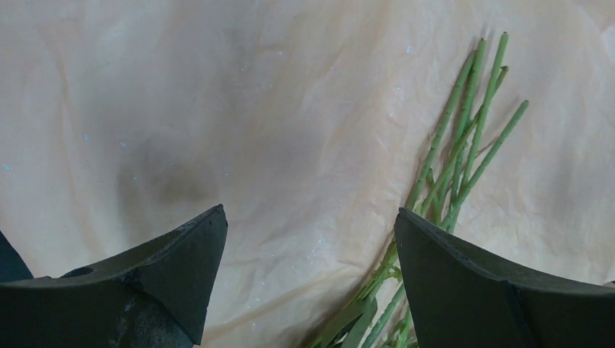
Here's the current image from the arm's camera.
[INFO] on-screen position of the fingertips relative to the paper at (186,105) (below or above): below
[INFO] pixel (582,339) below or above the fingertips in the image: below
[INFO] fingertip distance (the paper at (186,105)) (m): 0.09
